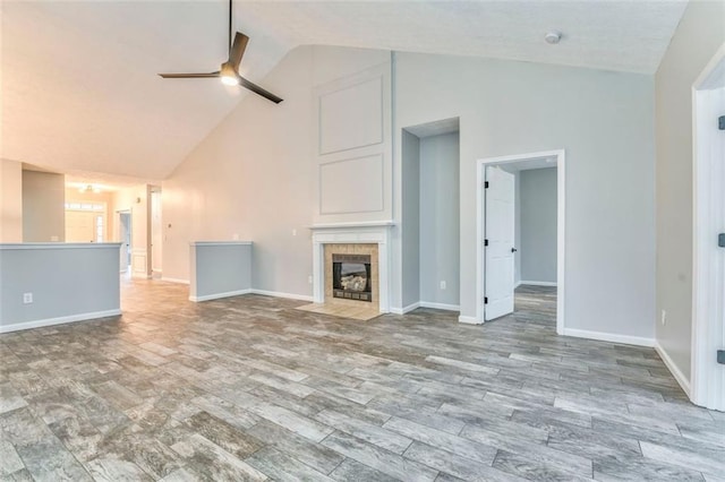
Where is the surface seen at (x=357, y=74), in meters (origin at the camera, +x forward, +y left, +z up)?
(5.19, 0.08, 2.66)

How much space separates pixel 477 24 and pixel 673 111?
1779mm

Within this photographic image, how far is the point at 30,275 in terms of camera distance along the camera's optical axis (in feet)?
13.5

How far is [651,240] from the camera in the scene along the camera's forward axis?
324 cm

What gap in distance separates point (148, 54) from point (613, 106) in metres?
6.40

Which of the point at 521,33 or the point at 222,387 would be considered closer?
the point at 222,387

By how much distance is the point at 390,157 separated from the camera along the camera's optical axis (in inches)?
192

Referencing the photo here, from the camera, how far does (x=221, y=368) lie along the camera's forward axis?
281 centimetres

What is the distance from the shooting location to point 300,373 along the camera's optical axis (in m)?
2.67

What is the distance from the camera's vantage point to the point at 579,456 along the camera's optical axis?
5.38ft

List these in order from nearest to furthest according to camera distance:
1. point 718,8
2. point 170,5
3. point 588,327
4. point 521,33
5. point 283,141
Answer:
point 718,8, point 521,33, point 588,327, point 170,5, point 283,141

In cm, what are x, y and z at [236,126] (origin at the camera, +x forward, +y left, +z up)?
(711, 276, 251)

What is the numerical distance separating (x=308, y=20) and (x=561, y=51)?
2.90 meters

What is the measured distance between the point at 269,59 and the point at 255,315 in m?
4.65

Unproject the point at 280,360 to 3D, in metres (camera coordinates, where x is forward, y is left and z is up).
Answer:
(2.98, 0.75, -1.09)

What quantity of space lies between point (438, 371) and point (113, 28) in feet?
19.9

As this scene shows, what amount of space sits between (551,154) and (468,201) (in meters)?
1.06

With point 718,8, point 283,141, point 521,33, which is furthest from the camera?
point 283,141

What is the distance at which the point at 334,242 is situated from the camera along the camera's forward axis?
5.45 metres

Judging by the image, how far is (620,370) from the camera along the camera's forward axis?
2.70 metres

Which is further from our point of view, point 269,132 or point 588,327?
point 269,132

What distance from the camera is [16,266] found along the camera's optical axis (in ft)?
13.1

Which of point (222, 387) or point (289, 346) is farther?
point (289, 346)
